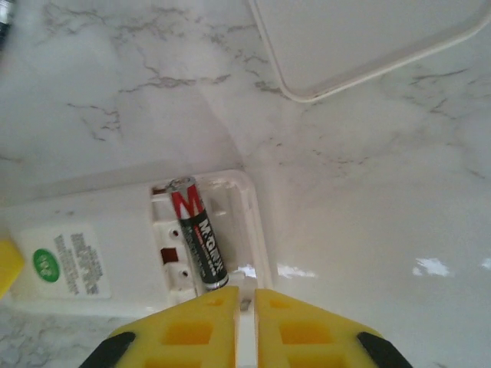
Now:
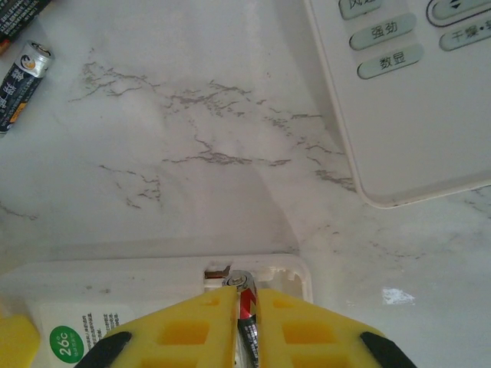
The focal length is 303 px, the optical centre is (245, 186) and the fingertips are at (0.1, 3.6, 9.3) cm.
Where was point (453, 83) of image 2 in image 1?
out of view
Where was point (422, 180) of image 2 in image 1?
[340, 67]
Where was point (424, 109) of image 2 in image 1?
out of view
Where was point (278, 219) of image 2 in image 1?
[223, 136]
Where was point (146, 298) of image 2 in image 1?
[103, 215]
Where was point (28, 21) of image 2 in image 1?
out of view
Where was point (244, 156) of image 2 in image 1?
[188, 77]
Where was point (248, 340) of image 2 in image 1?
[196, 242]
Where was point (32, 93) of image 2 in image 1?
[4, 41]
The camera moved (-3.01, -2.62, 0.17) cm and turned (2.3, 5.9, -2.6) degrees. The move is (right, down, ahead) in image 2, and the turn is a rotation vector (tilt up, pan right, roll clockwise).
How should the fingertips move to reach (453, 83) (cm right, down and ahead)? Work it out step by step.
In image 1: out of view, so can't triangulate
Depth by eye ≈ 7.7 cm
Right of the camera = (x − centre x) × depth / focal length = (453 − 245) × 7.7 / 303 = 5.3 cm
Down from the camera = (y − centre y) × depth / focal length = (83 − 186) × 7.7 / 303 = -2.6 cm
From the fingertips = (right, down, depth) − fingertips = (5.3, -2.6, 7.7) − (0.1, 3.6, 9.3) = (5.2, -6.2, -1.6) cm
Is that point where the fingertips would close? no
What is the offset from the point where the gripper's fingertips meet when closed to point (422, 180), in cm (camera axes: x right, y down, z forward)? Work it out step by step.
In image 1: (340, 67)
Lens distortion: small
Without the rotation = (340, 67) rotated by (-2.3, -5.9, 2.6) degrees = (310, 87)
Shift in x = 310 − 422 = -112 px
Pixels from centre = 310 − 245 = 65 px
Depth = (focal length × move right − pixels from centre × move ahead) / shift = (303 × (-3.01) − 65 × 0.17) / (-112) = (-912.03 − 11.05) / (-112) = -923.08 / (-112) = 8.2 cm
Right of the camera = (x − centre x) × depth / focal length = (422 − 245) × 8.2 / 303 = 4.8 cm
Down from the camera = (y − centre y) × depth / focal length = (180 − 186) × 8.2 / 303 = -0.2 cm
From the fingertips = (right, down, depth) − fingertips = (4.8, -0.2, 8.2) − (0.1, 3.6, 9.3) = (4.7, -3.8, -1.1) cm
Is that point where the fingertips would close? no
